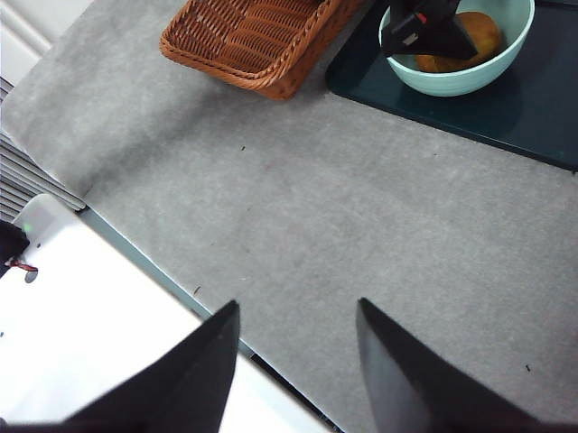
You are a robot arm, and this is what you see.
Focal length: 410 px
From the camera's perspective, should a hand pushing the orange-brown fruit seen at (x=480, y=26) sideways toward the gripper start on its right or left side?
right
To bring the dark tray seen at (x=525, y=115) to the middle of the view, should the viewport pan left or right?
right
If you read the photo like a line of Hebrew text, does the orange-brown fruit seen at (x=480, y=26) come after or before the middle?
before
